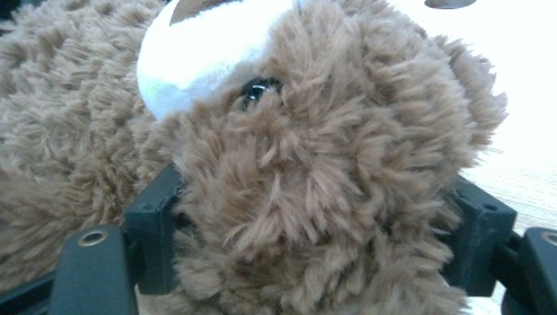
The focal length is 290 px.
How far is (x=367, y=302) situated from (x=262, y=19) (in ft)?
0.250

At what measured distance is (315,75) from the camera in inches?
2.87

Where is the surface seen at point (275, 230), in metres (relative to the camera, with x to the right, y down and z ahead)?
(-0.001, 0.016, 0.063)

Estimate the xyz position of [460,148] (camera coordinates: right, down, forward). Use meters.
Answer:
(0.046, -0.002, 0.071)

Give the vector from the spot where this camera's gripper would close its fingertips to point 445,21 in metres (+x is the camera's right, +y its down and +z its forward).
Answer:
(0.160, -0.142, 0.172)

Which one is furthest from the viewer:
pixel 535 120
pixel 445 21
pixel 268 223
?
pixel 445 21

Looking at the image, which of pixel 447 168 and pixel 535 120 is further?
pixel 535 120

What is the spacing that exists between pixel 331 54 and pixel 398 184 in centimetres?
3.7

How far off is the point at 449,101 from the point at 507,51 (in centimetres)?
22.0

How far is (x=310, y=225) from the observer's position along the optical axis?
6.5cm

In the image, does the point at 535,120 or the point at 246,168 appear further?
the point at 535,120

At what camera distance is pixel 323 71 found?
7.3 cm

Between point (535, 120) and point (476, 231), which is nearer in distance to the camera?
point (476, 231)

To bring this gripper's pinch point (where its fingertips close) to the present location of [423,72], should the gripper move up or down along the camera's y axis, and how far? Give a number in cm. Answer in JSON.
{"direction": "up", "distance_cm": 2.9}

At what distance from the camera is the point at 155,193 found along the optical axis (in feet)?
0.245

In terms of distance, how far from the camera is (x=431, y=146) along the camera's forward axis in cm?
7.2

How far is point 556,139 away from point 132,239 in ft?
0.721

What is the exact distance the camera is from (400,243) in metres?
0.069

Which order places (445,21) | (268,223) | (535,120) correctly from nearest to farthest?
(268,223) → (535,120) → (445,21)

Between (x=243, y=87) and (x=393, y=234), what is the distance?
0.054 metres

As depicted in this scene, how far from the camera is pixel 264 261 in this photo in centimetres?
6.4

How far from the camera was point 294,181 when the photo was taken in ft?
0.221

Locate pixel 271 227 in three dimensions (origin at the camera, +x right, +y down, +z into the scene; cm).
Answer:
(-0.2, 1.6, 6.4)

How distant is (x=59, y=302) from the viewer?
0.045 meters

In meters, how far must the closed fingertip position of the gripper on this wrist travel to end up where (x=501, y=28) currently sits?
0.270

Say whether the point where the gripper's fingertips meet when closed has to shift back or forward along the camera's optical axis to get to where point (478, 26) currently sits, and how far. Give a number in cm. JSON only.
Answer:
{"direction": "forward", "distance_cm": 15.3}
